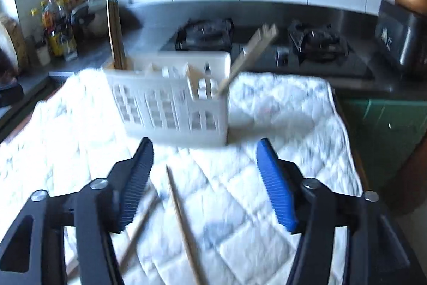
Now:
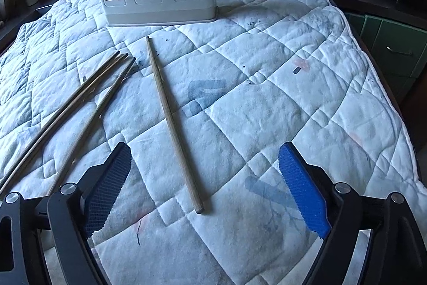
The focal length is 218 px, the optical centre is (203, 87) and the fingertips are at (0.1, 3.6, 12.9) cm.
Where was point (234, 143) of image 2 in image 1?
[236, 274]
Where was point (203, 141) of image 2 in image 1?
[214, 273]
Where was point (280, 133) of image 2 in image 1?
[270, 267]
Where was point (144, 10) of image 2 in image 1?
[161, 133]
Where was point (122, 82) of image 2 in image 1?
[148, 215]
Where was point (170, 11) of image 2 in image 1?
[186, 137]
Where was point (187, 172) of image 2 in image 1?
out of view
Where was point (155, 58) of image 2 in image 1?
[174, 194]
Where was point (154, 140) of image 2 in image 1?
[178, 270]
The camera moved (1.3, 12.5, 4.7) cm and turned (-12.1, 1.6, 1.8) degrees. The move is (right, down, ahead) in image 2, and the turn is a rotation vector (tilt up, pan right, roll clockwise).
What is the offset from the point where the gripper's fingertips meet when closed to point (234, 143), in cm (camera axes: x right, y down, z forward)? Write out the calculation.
Same point in image 1: (236, 274)
Lens distortion: too large to triangulate
Estimated depth ≈ 17.3 cm
Right of the camera ≈ 2.5 cm
Down from the camera ≈ 4.6 cm
Offset = (right, down, depth) - fingertips = (2.5, 4.6, 17.3) - (0.1, 3.6, 12.9) = (2.4, 1.0, 4.4) cm
Is that point where the fingertips would close? no
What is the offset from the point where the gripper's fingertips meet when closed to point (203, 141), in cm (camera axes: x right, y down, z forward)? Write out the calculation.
Same point in image 1: (214, 273)
Lens distortion: too large to triangulate
Estimated depth ≈ 17.7 cm
Right of the camera = (x - centre x) * depth / focal length = (203 - 203) * 17.7 / 218 = 0.0 cm
Down from the camera = (y - centre y) * depth / focal length = (141 - 87) * 17.7 / 218 = 4.4 cm
Offset = (right, down, depth) - fingertips = (0.0, 4.4, 17.7) - (0.1, 3.6, 12.9) = (-0.1, 0.8, 4.8) cm
Is that point where the fingertips would close? no
